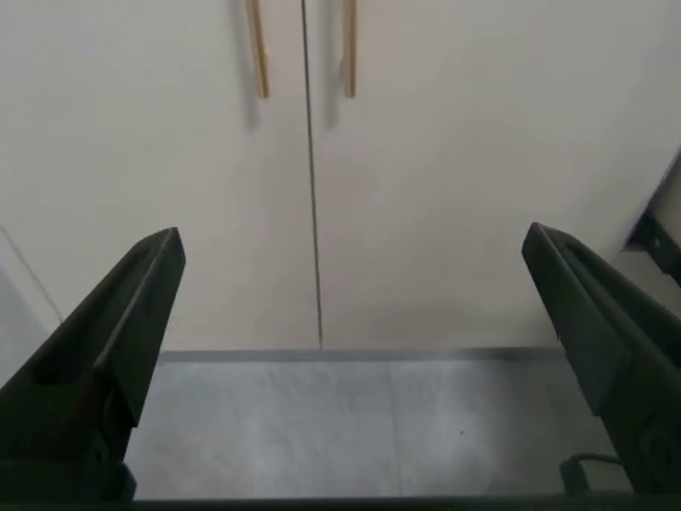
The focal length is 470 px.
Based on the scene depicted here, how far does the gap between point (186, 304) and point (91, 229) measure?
0.17 m

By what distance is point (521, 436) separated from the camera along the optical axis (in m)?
0.74

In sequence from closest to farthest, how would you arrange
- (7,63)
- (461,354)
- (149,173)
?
(7,63) < (149,173) < (461,354)

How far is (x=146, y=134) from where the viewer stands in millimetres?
474

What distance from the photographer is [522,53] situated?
1.441 ft

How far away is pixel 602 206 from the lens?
569 millimetres

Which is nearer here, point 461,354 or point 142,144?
point 142,144

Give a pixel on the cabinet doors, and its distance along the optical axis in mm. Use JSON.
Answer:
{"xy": [311, 142], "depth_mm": 494}

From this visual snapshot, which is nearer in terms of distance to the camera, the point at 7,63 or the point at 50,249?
the point at 7,63

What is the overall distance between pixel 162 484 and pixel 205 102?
1.843 ft

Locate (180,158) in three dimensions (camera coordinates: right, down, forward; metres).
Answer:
(-0.173, -0.105, 0.496)

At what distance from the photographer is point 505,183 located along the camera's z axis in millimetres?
539

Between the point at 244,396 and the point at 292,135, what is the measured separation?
49.2 cm

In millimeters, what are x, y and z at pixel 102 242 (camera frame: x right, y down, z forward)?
(-299, -17, 569)

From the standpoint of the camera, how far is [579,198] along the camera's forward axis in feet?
1.83

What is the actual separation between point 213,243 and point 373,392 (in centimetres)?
40.0

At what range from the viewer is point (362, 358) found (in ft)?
2.77

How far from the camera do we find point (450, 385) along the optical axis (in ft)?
2.67
